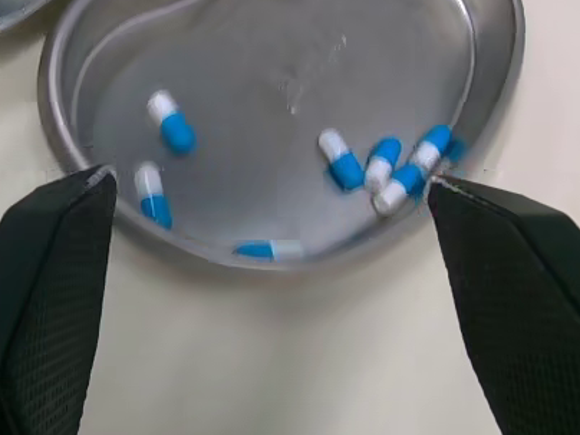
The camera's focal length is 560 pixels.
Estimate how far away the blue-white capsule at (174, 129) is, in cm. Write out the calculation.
Real span ≈ 2.1 cm
Edge pixels: (153, 95), (188, 151)
Span in pixels = √((188 − 153)² + (151 − 95)²) = 66 px
Distance from the camera = focal length × real span ÷ span in pixels = 560 × 2.1 ÷ 66 = 17.8 cm
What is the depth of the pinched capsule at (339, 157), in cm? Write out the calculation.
Real span ≈ 2.2 cm
Edge pixels: (325, 129), (355, 188)
Span in pixels = √((355 − 325)² + (188 − 129)²) = 66 px
Distance from the camera = focal length × real span ÷ span in pixels = 560 × 2.2 ÷ 66 = 18.7 cm
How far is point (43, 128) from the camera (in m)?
0.148
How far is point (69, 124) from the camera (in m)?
0.148
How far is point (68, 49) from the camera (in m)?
0.155
